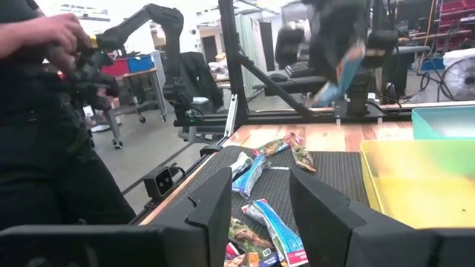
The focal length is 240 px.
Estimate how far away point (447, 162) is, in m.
0.38
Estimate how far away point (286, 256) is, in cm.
27.2
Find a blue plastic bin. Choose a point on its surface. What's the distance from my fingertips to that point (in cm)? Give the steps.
Where the fingertips would meet: at (261, 176), depth ≈ 10.9 cm
Blue plastic bin: at (141, 63), depth ≈ 349.1 cm
Forward = object depth - fingertip depth = 349.1 - 10.9 = 338.2 cm
Right of the fingertips ≈ -142.1 cm
Down from the fingertips ≈ -107.7 cm
Distance = √(forward² + right² + down²) = √(338.2² + (-142.1)² + (-107.7)²) = 382.3 cm
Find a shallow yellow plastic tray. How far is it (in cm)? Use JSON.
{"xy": [418, 171], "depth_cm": 39.6}
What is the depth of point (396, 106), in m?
0.71
